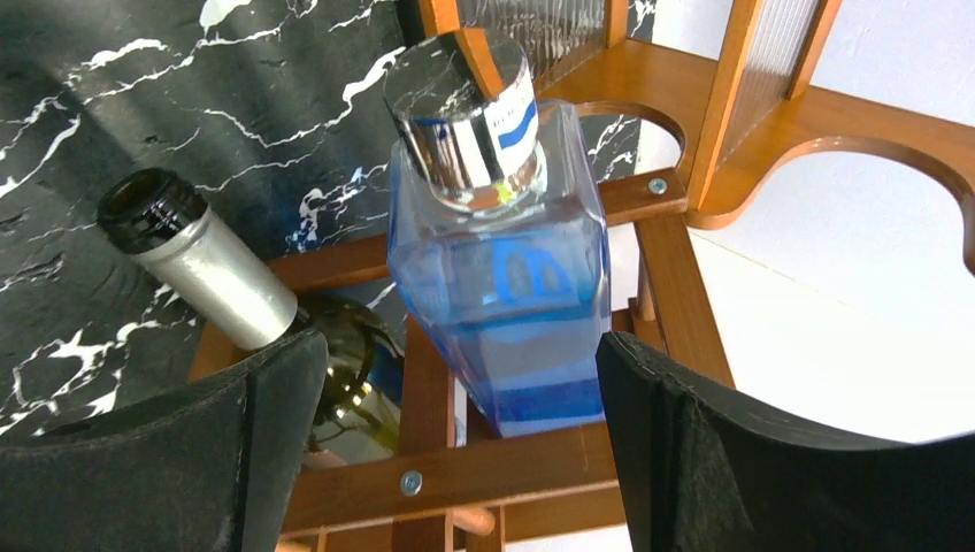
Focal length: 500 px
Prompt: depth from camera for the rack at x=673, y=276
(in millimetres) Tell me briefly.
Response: I'd estimate 202 millimetres.

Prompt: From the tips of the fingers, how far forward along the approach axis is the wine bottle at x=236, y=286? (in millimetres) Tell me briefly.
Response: 23 millimetres ahead.

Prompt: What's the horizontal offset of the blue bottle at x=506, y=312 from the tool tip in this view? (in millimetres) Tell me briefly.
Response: For the blue bottle at x=506, y=312: 13 millimetres right.

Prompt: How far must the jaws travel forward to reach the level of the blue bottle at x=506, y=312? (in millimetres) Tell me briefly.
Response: 5 millimetres ahead.

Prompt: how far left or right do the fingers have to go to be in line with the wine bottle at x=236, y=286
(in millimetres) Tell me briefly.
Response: Around 75 millimetres left.

